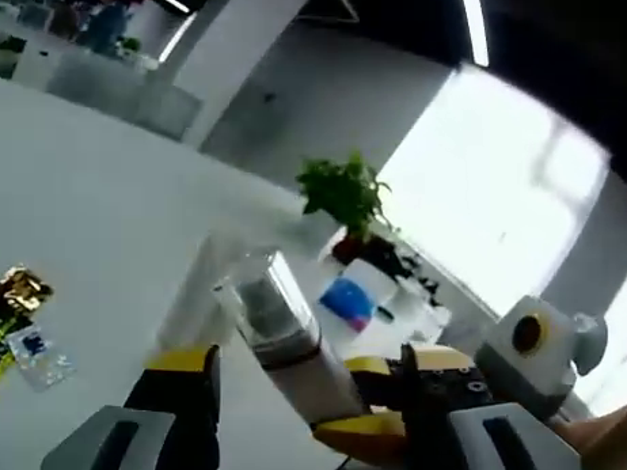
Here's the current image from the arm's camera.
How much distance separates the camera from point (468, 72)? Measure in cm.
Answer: 206.3 centimeters
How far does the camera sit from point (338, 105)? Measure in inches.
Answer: 105.3 inches
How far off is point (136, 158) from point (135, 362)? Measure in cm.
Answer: 63.0 centimeters
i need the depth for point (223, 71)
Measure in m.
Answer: 2.354 meters
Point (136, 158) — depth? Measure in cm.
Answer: 67.4 centimeters
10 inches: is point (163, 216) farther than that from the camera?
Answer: Yep
